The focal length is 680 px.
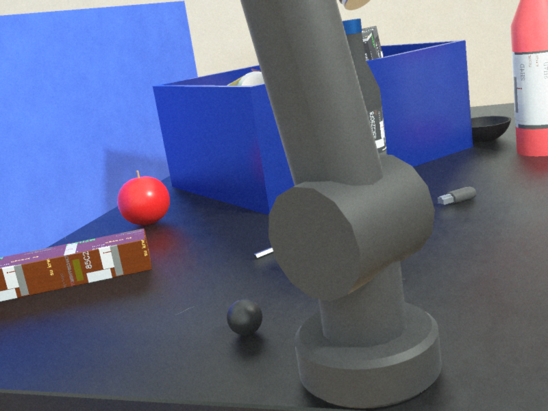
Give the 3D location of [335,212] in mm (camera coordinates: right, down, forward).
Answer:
(37, 4, 408)

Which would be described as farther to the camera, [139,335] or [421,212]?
[139,335]

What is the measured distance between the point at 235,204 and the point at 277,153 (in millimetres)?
122

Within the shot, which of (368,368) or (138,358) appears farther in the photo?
(138,358)

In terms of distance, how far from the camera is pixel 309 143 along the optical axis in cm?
42.5

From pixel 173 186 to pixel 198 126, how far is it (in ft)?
0.568

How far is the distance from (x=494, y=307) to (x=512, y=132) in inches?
26.67

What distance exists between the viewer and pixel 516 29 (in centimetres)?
95.4

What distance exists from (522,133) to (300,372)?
659mm

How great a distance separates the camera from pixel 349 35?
868mm

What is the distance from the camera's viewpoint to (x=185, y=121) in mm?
1034

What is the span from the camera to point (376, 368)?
432 millimetres

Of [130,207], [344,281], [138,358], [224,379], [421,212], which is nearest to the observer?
[344,281]

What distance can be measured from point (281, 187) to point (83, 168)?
460 millimetres

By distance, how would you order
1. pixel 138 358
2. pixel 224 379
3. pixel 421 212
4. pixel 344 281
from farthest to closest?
pixel 138 358 > pixel 224 379 > pixel 421 212 > pixel 344 281

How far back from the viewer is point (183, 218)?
949 millimetres

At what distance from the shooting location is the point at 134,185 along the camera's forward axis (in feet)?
3.005

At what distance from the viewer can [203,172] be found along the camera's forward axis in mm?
1031

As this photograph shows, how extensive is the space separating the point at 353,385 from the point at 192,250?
404 mm

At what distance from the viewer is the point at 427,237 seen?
0.465 meters

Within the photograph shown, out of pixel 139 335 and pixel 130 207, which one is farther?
pixel 130 207

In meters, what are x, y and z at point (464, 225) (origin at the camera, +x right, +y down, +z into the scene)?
(0.210, 0.022, 0.752)

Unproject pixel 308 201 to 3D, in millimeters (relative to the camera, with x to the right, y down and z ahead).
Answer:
(21, -2, 421)
